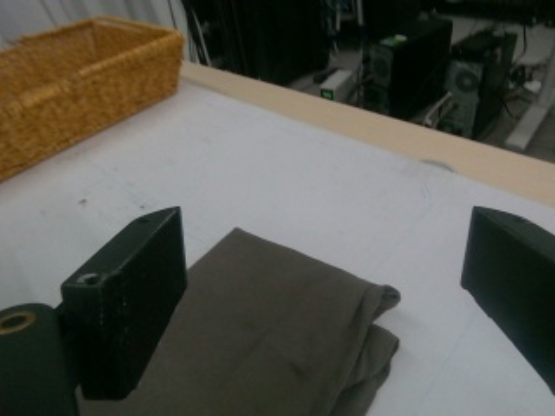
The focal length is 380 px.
Query: For this image, is the camera closer to the wicker basket located at (35,78) or not, when compared with the spot at (554,45)? Answer yes or no.
Result: Yes
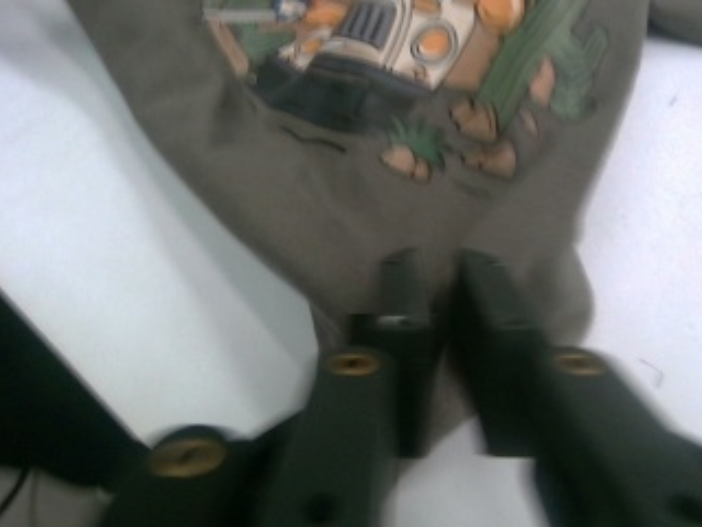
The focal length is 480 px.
Query: For this image, is the camera closer to the fabric located at (387,207) or not, when compared with the spot at (66,128)? Answer yes or no.
Result: Yes
